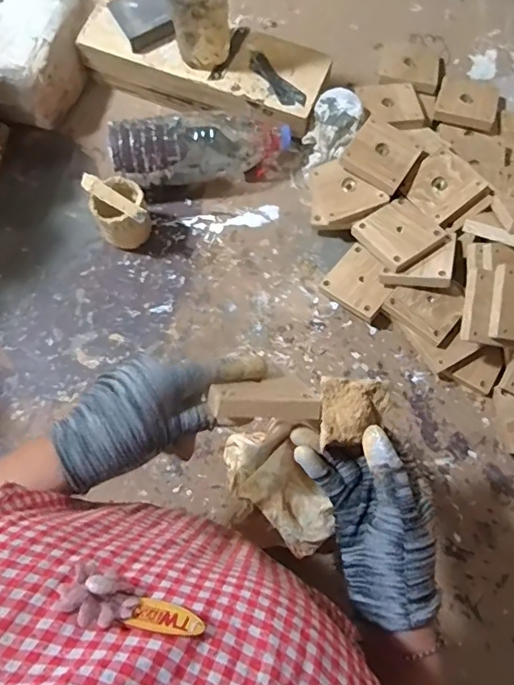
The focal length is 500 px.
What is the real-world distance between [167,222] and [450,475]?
1.608 ft

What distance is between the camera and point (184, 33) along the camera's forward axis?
0.63 meters

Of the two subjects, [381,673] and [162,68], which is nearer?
[381,673]

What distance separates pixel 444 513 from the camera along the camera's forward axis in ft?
1.91

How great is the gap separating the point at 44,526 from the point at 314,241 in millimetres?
516

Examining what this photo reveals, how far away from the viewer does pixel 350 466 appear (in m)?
0.40

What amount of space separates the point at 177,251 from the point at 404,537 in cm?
47.3

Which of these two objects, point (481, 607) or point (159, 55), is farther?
point (159, 55)

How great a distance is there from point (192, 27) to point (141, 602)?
0.62 meters

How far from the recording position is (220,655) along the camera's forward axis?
0.22 m

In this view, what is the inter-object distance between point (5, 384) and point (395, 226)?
515 millimetres

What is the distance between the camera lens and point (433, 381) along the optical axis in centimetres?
63.0

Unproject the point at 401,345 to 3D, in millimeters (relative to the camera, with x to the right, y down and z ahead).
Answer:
(185, 4, 638)

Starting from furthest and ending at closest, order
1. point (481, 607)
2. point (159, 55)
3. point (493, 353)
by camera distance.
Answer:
point (159, 55) → point (493, 353) → point (481, 607)

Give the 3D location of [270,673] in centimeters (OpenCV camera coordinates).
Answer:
(0.6, 14.7, 22.3)

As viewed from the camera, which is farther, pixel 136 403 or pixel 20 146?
pixel 20 146

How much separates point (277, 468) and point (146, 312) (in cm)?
28.0

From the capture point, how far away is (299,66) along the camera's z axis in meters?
0.69

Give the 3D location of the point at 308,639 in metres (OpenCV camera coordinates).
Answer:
(0.025, 0.147, 0.248)

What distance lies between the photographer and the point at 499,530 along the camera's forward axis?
0.58 metres

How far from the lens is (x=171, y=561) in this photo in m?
0.28

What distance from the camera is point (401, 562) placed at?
13.16 inches

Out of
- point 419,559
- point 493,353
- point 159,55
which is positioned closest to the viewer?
point 419,559
